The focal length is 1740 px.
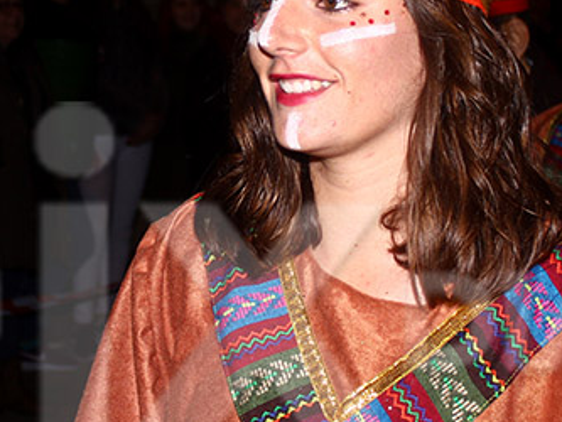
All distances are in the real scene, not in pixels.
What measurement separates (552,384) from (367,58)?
1.65 feet

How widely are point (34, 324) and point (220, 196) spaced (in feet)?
18.5

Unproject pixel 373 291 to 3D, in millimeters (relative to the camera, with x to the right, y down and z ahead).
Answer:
(128, 111, 2421)

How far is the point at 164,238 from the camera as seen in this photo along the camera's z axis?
2.54 meters

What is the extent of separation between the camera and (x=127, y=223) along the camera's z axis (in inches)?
359

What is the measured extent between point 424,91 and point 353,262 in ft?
0.85

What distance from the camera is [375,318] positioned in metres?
2.40

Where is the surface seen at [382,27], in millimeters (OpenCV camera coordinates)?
(138, -250, 2373)

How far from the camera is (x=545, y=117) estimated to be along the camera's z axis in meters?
5.07

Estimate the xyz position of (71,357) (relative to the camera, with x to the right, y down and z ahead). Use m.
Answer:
(-1.02, 0.71, 8.46)

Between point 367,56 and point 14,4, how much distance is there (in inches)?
232

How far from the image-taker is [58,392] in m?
8.02

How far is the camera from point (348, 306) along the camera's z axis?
241 centimetres

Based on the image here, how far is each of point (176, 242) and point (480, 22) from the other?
1.77 feet

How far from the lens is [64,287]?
349 inches

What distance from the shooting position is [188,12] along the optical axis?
9950 millimetres

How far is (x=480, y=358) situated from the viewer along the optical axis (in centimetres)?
232

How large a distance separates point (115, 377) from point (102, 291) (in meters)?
6.20
